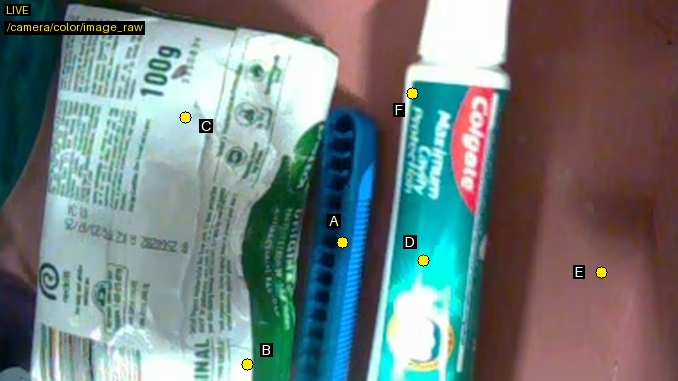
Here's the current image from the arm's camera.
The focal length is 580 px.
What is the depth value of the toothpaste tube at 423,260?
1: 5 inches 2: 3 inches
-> 1
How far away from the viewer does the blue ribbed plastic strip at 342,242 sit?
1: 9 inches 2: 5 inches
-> 2
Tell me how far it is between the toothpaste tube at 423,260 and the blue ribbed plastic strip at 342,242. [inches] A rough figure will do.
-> 1 inch
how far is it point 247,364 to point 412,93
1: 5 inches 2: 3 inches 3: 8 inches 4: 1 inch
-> 2
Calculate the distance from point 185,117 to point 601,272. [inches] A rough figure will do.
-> 4 inches
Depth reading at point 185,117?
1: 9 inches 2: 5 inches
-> 2
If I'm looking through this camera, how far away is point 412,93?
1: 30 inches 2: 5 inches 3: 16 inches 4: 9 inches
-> 2
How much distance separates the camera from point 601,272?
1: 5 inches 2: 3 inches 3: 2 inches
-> 1
